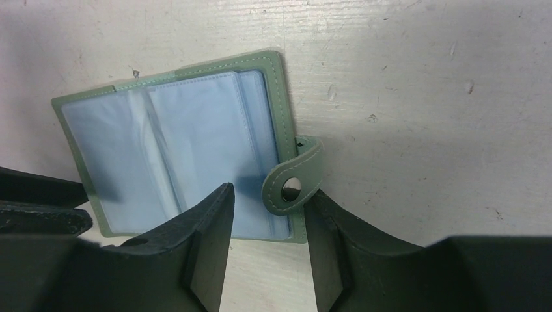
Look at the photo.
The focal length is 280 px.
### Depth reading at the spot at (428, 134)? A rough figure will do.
about 12 cm

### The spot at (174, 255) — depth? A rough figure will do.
about 6 cm

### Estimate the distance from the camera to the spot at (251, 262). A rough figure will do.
about 19 cm

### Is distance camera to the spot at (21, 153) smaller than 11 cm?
no

